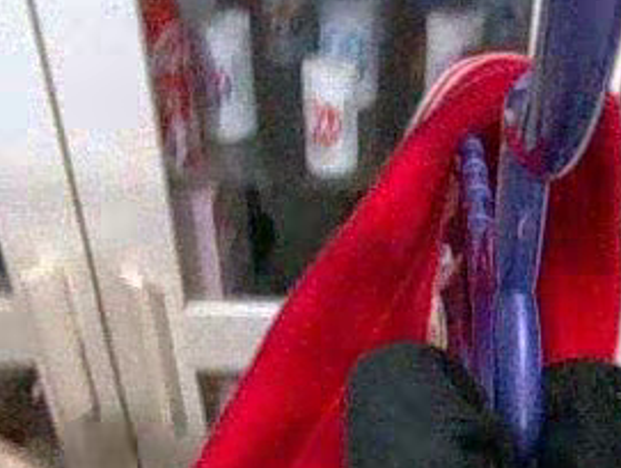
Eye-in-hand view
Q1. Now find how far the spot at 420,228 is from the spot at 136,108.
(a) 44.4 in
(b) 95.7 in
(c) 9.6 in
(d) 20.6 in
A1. (d) 20.6 in

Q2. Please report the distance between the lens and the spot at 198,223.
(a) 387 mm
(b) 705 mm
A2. (b) 705 mm

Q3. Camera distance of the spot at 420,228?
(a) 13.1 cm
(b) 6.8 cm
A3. (a) 13.1 cm

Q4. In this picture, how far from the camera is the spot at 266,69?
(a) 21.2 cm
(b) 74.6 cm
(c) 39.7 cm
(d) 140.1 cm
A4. (b) 74.6 cm

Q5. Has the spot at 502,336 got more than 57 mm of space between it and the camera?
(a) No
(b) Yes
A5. (b) Yes

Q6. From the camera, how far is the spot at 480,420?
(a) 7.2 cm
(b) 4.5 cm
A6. (a) 7.2 cm

